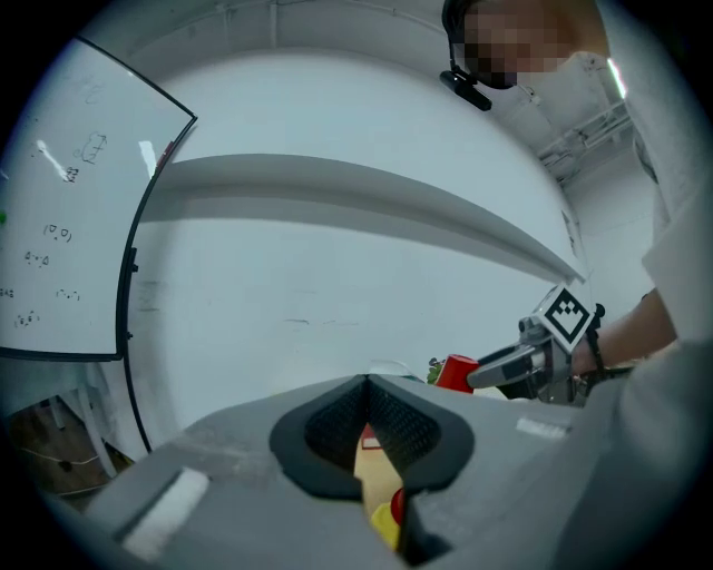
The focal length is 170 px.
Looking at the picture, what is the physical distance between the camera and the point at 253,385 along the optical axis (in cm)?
45.0

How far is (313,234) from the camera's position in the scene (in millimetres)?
560

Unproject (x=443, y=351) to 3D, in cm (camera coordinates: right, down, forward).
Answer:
(34.1, 25.5, 62.9)

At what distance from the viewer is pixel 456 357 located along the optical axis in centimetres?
21.6

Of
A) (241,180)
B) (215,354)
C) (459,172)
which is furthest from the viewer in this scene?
(459,172)

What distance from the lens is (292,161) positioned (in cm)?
43.3

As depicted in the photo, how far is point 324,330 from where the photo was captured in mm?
533

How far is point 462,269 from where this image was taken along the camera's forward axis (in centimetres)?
70.1

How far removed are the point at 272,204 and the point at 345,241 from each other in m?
0.308

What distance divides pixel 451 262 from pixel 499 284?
372mm

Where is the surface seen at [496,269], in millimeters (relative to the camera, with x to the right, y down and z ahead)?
(738, -107, 769)

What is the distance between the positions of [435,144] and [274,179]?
0.681 metres

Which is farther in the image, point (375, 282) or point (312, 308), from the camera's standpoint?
point (375, 282)

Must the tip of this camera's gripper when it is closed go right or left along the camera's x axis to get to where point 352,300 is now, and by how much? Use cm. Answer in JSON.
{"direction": "left", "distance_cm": 3.7}

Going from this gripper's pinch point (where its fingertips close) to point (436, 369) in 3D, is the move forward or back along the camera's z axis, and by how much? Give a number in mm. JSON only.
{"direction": "forward", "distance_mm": 351}

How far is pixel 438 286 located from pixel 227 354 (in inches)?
32.05

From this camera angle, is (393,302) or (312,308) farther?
(393,302)

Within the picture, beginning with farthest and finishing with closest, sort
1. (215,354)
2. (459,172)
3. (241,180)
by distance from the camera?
1. (459,172)
2. (241,180)
3. (215,354)

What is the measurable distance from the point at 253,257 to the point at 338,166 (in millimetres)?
408

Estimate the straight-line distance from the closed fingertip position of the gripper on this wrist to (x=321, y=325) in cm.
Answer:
44.8

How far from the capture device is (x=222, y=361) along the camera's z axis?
0.434 metres

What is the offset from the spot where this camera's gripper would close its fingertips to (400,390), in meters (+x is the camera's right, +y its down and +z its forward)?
(0.014, 0.003, -0.025)

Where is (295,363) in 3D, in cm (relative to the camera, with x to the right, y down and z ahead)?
(-21.0, 23.9, 49.6)

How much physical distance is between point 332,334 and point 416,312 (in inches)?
12.58

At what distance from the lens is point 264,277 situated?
505 mm

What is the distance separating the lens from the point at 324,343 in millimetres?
527

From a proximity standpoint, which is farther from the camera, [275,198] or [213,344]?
[275,198]
